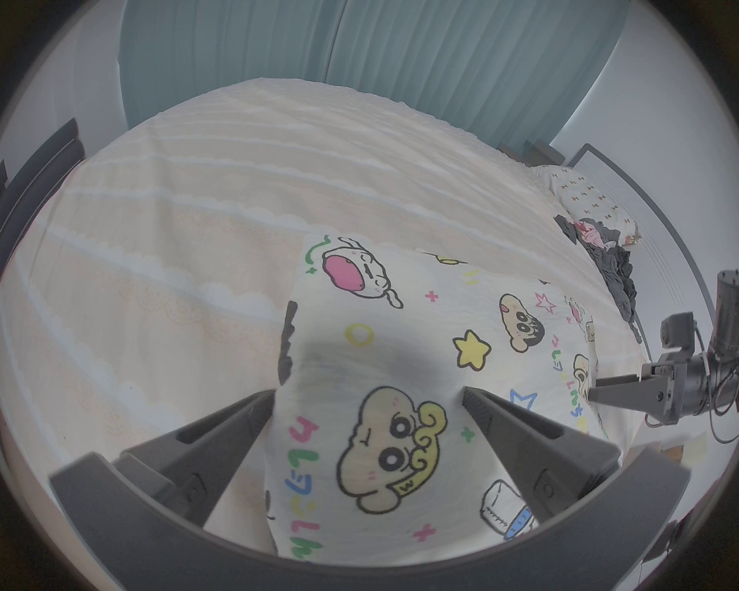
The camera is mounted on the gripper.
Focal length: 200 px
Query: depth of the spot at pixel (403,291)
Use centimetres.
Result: 10.5 cm
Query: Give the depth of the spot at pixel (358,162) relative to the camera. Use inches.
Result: 9.1 in
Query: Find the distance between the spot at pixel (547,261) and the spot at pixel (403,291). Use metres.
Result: 0.322 m
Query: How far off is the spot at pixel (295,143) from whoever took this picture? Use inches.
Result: 8.8 in
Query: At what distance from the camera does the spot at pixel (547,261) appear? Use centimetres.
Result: 25.9 cm
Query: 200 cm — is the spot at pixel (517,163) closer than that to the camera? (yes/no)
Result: yes
